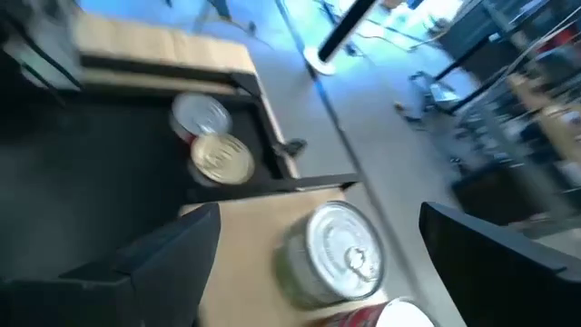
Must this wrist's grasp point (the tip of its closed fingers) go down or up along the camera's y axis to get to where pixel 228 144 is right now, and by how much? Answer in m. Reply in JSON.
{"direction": "up", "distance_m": 0.047}

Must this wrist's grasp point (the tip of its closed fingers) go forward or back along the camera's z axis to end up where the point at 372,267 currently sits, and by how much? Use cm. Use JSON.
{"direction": "forward", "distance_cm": 14.1}

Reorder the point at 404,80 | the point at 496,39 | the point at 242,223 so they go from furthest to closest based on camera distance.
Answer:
the point at 404,80, the point at 496,39, the point at 242,223

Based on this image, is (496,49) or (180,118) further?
(496,49)

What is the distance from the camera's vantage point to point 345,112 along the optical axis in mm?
2333

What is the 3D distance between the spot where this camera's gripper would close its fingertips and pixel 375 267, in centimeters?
17.0

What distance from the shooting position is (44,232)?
1.043 feet

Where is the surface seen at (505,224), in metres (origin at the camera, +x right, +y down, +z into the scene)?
(1.643, 0.480, 2.274)

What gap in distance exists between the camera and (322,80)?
2415 mm

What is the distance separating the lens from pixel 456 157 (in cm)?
280.2

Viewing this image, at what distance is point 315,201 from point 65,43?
0.424 m

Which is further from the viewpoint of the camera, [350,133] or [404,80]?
[404,80]

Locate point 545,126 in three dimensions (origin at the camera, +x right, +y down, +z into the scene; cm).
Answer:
(193.9, -28.2, 225.4)

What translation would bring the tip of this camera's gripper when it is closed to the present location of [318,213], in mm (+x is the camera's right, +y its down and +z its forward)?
(10, 24, 143)

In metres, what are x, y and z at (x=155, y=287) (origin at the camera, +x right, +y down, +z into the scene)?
(-0.031, 0.028, 0.066)

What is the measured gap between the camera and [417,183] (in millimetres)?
2317

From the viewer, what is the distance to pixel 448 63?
11.239ft

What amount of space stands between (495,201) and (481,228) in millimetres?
2705

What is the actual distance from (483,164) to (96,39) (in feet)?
9.606

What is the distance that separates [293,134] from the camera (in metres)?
1.894

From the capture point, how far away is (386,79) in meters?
2.977

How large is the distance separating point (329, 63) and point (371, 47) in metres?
0.922

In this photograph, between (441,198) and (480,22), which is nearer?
(441,198)

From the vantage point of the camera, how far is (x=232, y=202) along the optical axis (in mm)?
284

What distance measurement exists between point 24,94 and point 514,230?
3047mm

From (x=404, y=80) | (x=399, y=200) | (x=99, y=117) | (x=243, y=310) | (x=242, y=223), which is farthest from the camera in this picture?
(x=404, y=80)

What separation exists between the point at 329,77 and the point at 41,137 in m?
2.313
